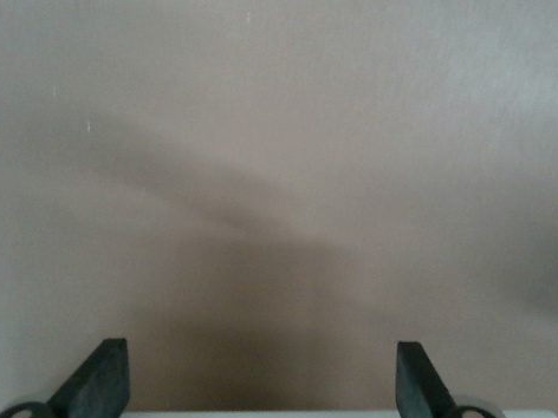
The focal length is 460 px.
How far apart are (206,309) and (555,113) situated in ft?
0.814

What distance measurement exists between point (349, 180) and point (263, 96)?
0.235ft

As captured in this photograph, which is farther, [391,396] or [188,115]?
[391,396]

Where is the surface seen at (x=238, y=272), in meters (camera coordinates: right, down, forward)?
(-0.026, 0.041, 0.297)

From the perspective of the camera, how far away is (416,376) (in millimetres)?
128

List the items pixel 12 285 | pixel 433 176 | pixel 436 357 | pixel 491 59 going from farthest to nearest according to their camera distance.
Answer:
pixel 436 357, pixel 12 285, pixel 433 176, pixel 491 59

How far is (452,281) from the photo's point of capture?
30.1 centimetres

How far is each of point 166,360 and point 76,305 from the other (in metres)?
0.071

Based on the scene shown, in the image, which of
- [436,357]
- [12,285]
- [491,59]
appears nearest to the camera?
[491,59]

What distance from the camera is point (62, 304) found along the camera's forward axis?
0.305 metres

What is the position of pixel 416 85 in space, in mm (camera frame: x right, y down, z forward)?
(78, -70, 256)

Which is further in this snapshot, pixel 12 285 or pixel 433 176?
pixel 12 285

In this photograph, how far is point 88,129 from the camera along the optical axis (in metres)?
0.264

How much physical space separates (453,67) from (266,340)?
0.690 feet

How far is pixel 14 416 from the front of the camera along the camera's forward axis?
106mm

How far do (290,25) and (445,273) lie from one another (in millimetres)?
183

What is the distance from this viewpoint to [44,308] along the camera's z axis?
306 mm

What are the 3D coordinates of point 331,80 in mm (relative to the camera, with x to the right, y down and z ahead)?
(30, -72, 255)

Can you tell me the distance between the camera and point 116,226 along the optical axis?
0.286m

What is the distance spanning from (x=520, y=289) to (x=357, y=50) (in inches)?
7.61

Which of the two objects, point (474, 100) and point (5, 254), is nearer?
point (474, 100)

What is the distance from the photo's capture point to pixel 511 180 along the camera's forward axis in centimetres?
27.6

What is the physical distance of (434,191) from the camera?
27.9 cm
